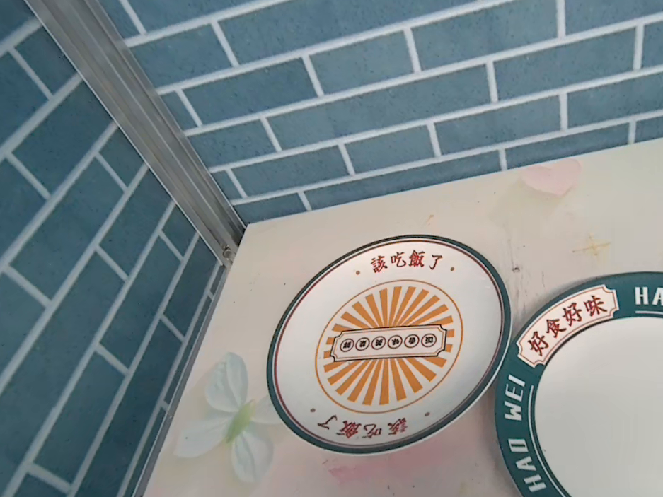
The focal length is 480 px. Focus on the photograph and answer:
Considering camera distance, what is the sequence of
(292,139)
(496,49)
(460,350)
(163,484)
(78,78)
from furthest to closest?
(292,139) > (78,78) > (496,49) > (163,484) > (460,350)

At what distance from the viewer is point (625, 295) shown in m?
0.279

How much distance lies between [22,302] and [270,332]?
16.7cm

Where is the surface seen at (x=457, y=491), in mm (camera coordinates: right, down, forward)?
(72, 130, 255)

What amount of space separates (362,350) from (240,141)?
265 millimetres

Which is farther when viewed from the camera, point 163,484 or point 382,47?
point 382,47

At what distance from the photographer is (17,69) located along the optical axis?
1.370 ft

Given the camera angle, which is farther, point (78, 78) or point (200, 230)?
point (200, 230)

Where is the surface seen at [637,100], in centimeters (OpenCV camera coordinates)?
(27.6, -12.6, 39.0)

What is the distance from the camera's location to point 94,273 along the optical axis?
0.446 metres

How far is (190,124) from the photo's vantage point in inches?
20.50

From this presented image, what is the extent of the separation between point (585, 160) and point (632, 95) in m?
0.067

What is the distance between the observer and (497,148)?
45.4 centimetres

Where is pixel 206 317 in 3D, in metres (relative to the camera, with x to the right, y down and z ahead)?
(-0.123, 0.070, 0.539)

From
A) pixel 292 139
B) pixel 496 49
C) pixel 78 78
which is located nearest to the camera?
pixel 496 49

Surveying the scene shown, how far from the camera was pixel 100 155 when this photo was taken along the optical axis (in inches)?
18.48

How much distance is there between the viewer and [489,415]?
27.6 cm

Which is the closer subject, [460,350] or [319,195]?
[460,350]

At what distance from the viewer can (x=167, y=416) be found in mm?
466

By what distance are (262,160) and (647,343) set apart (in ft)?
1.316

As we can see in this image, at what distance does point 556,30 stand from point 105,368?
17.87 inches

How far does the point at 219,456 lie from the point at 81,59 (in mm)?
319

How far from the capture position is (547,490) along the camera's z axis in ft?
0.741
